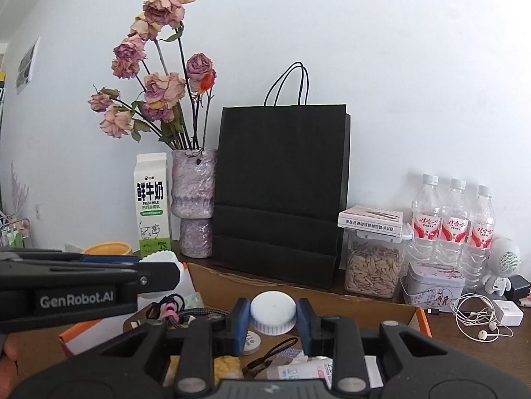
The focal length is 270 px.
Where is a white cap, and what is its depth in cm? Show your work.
Position in the image: (274, 313)
Edge pixels: (273, 290), (273, 336)
Size in the image = 336 − 290 = 46 px
Real size ≈ 2.6 cm
Distance = focal length × real size / size in the image = 270 × 2.6 / 46 = 15.3 cm
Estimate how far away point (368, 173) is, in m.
0.520
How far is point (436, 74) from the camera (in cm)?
40.7
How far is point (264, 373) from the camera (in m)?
0.226
